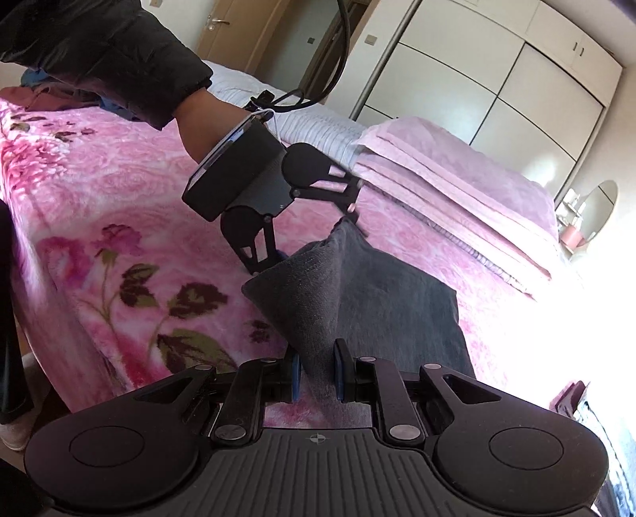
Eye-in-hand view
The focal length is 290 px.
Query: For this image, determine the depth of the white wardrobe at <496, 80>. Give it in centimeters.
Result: approx. 154 cm
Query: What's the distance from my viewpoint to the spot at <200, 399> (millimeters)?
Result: approx. 75 mm
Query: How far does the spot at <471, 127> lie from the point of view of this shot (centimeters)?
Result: approx. 178 cm
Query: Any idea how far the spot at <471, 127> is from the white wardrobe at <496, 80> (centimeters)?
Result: approx. 46 cm
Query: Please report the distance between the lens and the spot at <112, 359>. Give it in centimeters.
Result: approx. 18 cm
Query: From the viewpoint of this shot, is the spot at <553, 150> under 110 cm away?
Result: no
